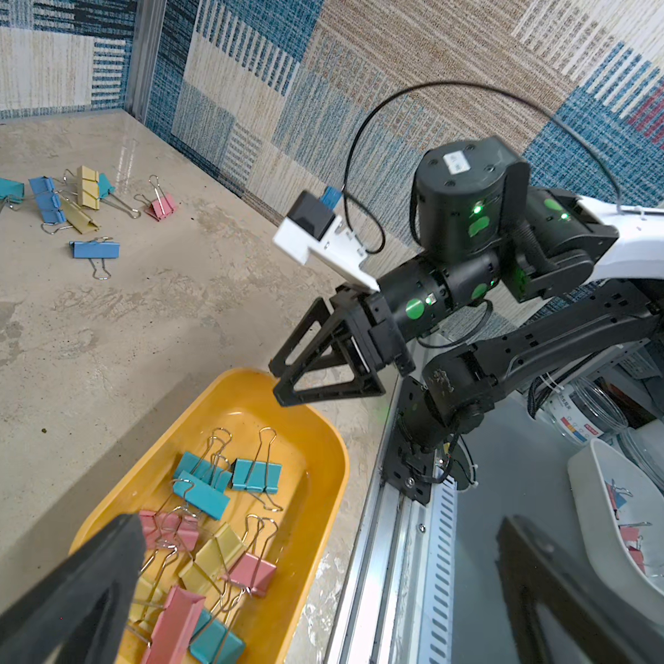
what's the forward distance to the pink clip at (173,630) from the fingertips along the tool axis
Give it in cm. ~8.0 cm.
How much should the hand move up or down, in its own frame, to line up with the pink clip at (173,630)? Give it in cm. Down: 21.4 cm.
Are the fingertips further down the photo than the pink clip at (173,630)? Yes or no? No.
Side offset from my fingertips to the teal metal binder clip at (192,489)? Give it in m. Left: 0.116 m.
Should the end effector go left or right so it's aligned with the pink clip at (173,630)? Left.
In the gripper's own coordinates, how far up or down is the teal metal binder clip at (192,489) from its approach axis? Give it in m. Down: 0.184 m.
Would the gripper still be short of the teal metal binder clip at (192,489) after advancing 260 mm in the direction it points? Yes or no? No.
